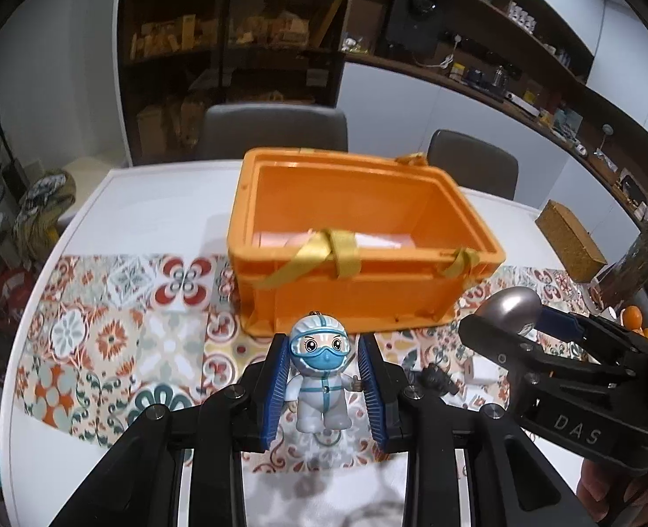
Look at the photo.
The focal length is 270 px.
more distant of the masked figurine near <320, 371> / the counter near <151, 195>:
The counter.
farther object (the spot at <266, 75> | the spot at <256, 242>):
The spot at <266, 75>.
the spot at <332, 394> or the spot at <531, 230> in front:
The spot at <332, 394>.
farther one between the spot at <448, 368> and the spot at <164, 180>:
The spot at <164, 180>.
